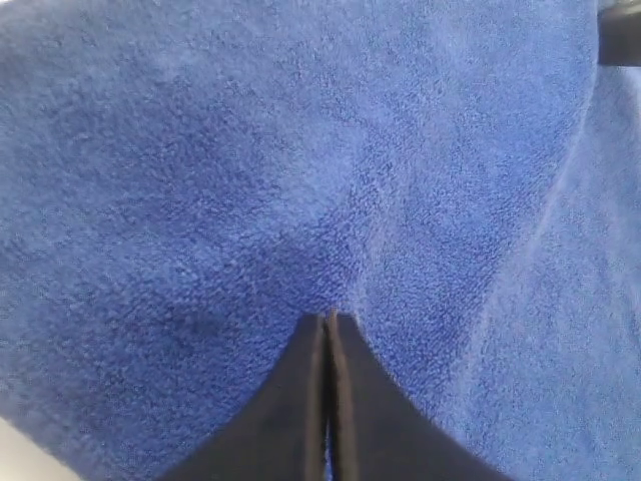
Query: Can you see a blue towel? Reply YES or NO.
Result: YES
Query: Along the viewing direction, how far away is the point at (x=214, y=264)?
Result: 12.3 centimeters
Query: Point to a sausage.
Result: I don't see any sausage in this image.
